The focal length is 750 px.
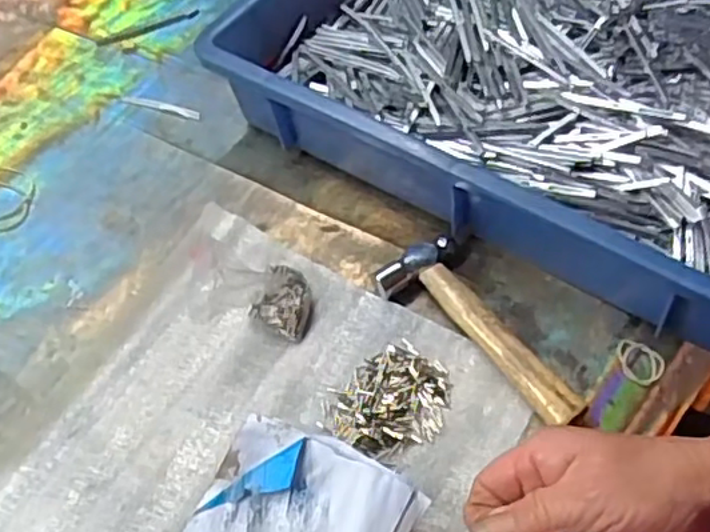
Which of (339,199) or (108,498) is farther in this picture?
(339,199)

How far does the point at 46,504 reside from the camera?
16.77 inches

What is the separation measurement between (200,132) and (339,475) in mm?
320

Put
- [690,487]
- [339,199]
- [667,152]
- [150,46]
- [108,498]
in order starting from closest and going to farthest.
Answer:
[690,487], [108,498], [667,152], [339,199], [150,46]

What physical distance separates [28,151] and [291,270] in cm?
24.5

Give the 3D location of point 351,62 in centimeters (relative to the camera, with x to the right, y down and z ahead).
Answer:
(0.0, -15.0, 57.5)

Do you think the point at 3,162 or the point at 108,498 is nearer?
the point at 108,498

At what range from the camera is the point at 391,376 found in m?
0.457

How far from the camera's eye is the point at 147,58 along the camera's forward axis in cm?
65.2

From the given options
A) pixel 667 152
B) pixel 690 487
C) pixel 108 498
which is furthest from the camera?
pixel 667 152

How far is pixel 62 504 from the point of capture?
1.396ft

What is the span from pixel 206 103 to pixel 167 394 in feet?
0.815

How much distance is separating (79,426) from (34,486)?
41 mm

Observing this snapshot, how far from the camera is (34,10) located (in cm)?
68.8

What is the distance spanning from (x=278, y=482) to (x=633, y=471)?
0.177 m

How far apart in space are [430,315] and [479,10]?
25.3 centimetres

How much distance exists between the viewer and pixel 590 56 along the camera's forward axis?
53.6 cm

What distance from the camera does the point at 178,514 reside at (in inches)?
16.41

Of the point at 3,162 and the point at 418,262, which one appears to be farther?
the point at 3,162

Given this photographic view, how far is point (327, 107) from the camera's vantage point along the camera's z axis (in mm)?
494

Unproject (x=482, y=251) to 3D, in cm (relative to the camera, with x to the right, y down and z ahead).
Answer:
(8.8, -0.9, 50.7)

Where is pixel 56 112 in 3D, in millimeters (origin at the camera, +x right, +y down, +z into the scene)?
(-232, -118, 626)

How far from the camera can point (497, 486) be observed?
12.89 inches
